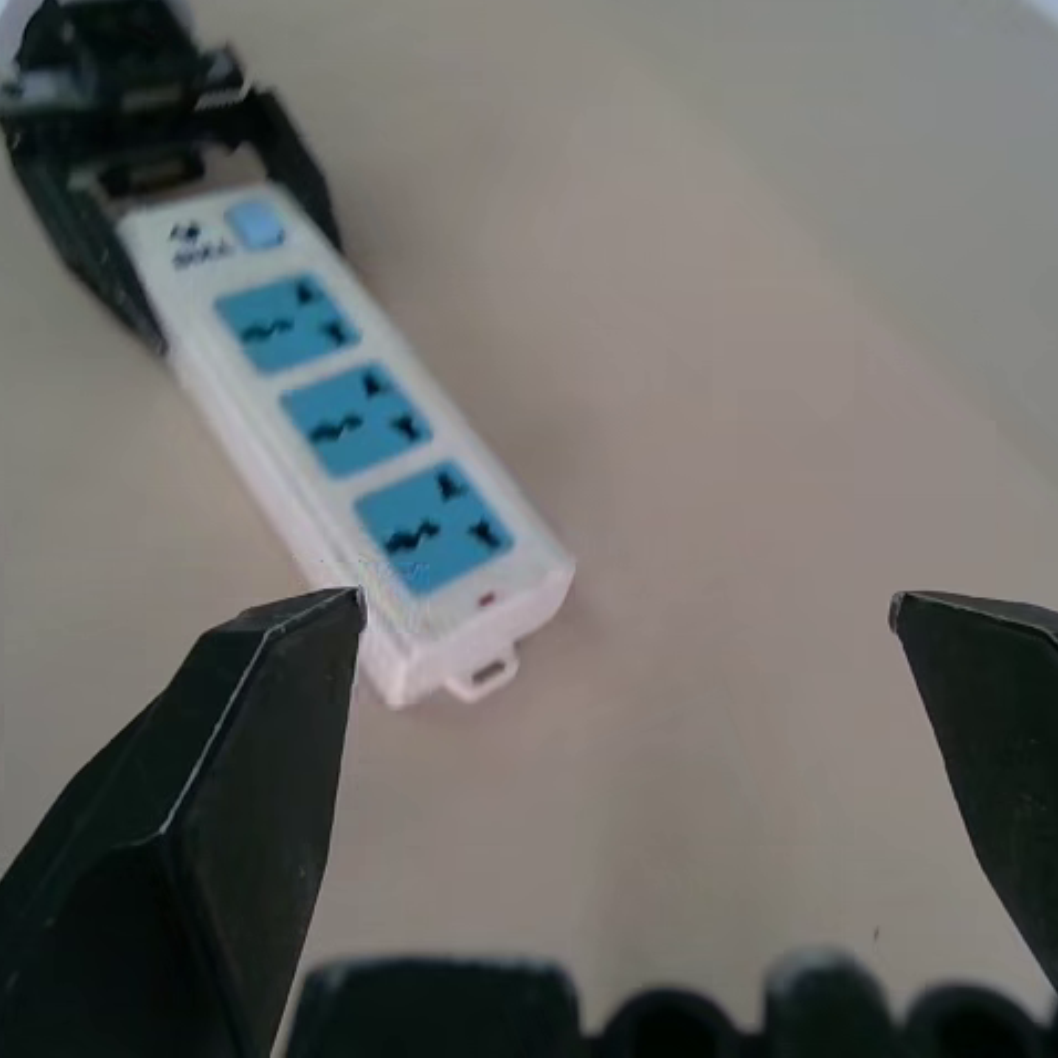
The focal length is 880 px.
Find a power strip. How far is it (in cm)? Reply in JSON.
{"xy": [357, 454], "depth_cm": 24.4}
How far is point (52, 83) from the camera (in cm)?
25.9
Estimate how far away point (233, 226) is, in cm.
27.9
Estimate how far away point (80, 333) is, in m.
0.28
